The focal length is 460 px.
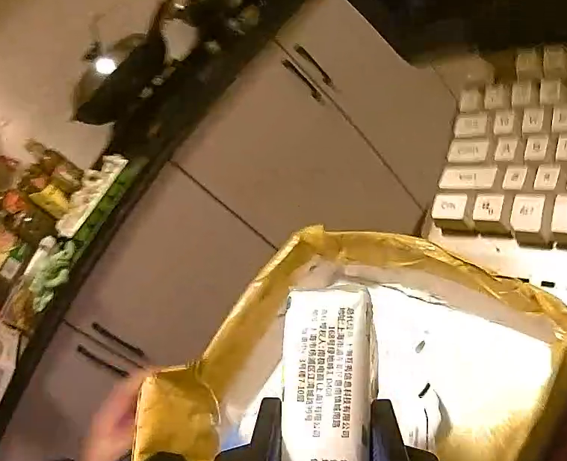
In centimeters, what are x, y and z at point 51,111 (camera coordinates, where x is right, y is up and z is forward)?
(-68.0, 37.1, 120.1)

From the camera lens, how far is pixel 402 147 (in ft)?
4.099

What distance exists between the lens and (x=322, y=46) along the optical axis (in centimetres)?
108.7

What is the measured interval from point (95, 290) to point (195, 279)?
215 mm

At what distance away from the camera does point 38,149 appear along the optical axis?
3.476 ft

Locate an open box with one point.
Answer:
(553, 340)

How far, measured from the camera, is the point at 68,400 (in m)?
0.803

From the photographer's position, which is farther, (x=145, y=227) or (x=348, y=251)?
(x=145, y=227)

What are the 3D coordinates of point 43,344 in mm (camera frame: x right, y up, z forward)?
(-466, -199, 780)

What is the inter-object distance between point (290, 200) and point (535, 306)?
906 mm

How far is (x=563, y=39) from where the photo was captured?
0.733 ft

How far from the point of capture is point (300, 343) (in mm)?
114

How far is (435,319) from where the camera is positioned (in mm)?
235

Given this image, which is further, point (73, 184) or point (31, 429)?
point (73, 184)

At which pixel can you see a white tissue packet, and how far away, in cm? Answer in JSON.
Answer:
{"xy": [329, 383], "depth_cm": 10.8}

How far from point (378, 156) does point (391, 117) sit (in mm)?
124

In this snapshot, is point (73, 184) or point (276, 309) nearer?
point (276, 309)

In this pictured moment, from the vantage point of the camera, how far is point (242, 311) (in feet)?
0.916

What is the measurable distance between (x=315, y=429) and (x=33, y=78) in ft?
4.600
